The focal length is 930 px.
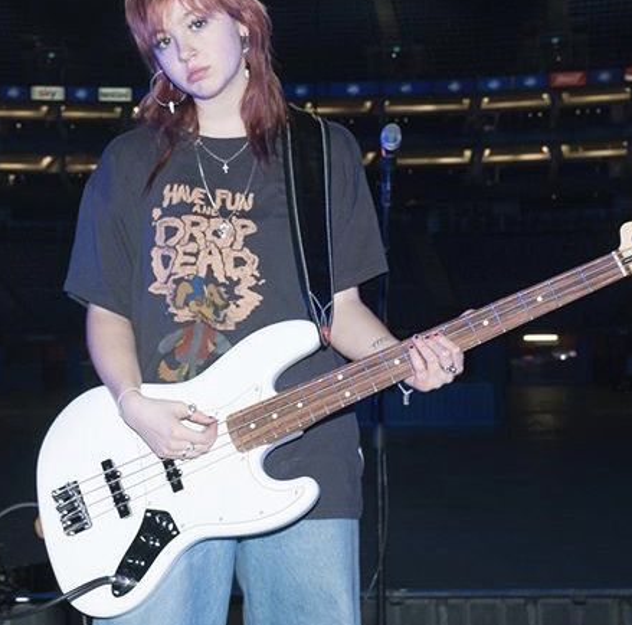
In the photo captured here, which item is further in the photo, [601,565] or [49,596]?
[601,565]

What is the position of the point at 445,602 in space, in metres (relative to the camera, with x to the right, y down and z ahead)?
(0.63, 1.41, 4.51)

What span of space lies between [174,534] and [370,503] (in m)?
7.99

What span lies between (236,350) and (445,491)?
29.1ft

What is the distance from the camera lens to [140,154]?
2.26 meters

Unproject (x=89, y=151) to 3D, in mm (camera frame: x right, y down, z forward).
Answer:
(-8742, -6212, 36115)

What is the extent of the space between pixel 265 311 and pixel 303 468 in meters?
0.37

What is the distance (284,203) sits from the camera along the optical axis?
2.20 metres

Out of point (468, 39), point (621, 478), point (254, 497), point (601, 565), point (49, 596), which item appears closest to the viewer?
point (254, 497)

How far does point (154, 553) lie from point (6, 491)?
9.43 meters

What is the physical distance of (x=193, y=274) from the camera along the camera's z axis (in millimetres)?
2139

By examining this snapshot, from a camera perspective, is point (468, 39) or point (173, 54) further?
point (468, 39)

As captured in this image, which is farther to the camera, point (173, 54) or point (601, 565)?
point (601, 565)

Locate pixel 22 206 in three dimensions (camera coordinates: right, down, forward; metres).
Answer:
(-11.18, -4.03, 35.61)

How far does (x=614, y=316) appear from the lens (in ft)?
96.9

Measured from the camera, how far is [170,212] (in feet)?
7.17

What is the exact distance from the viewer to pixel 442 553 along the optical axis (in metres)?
7.61

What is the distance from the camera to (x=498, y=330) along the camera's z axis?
223cm

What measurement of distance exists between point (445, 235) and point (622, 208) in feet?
20.6

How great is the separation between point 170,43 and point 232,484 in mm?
1005

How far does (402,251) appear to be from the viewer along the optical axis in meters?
31.9

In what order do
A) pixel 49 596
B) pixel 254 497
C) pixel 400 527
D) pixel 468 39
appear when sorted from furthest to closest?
pixel 468 39
pixel 400 527
pixel 49 596
pixel 254 497

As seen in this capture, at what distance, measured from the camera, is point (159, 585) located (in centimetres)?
201
